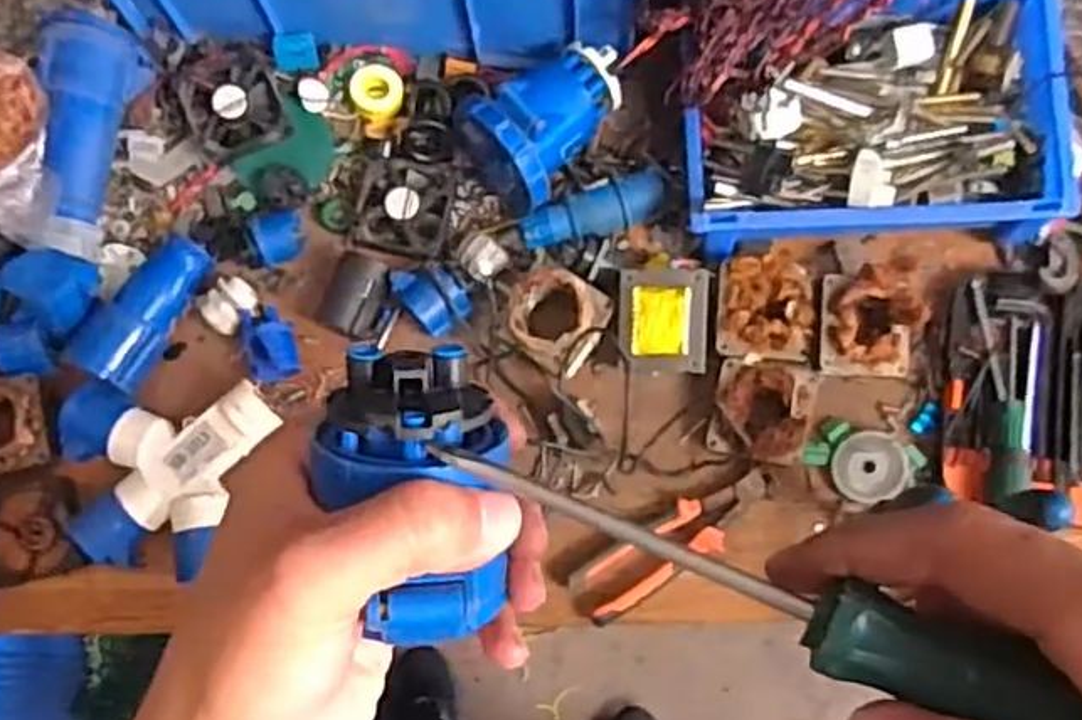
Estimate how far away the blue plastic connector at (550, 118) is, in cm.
85.5
